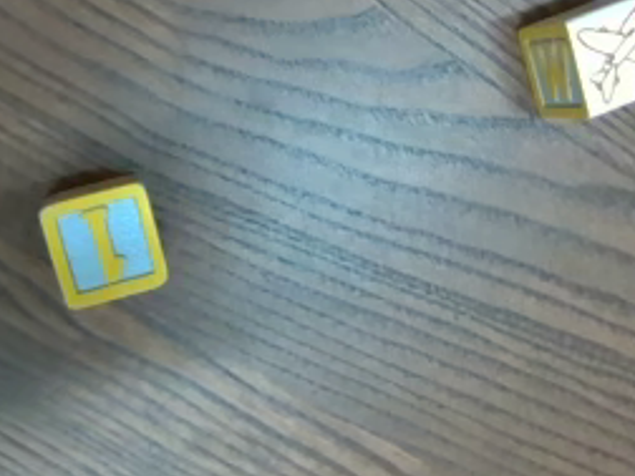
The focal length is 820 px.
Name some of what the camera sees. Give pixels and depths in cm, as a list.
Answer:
- yellow-framed cube (104, 248): 22.1 cm

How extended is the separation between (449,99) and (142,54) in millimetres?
99

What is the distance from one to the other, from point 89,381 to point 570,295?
0.17 m

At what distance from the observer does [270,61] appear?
25.6 cm

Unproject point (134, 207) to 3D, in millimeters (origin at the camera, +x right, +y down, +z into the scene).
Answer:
(-50, -8, 221)

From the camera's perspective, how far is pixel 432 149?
0.896 ft

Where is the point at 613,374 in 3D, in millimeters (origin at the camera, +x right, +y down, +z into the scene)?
(105, 49, 302)

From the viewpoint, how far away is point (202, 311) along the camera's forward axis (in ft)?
0.86

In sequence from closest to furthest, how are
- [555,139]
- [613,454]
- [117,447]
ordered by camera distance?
[117,447] < [555,139] < [613,454]

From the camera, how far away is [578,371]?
0.980 ft

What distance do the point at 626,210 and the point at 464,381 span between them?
0.265ft

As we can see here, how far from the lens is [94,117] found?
0.24 meters

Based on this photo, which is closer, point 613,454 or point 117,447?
point 117,447

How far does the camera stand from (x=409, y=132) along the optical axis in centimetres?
27.0

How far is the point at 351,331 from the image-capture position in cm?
27.5

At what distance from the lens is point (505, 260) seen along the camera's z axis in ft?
0.94

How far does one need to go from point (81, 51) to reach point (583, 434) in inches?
8.57

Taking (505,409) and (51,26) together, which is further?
(505,409)
